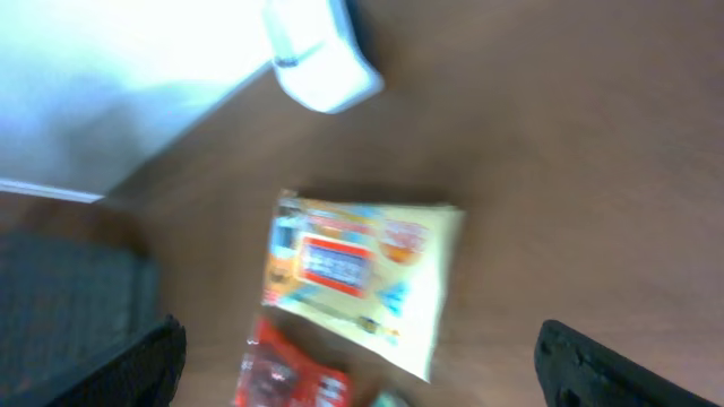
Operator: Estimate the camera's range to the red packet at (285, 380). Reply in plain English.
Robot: Looks like 360 mm.
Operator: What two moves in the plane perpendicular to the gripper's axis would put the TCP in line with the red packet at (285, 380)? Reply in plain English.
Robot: Move the gripper 73 mm left and 238 mm down.
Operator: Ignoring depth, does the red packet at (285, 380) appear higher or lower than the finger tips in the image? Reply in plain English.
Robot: In the image, the red packet at (285, 380) appears lower than the finger tips.
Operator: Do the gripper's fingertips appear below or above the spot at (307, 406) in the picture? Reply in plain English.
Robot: The gripper's fingertips appear above the spot at (307, 406) in the picture.
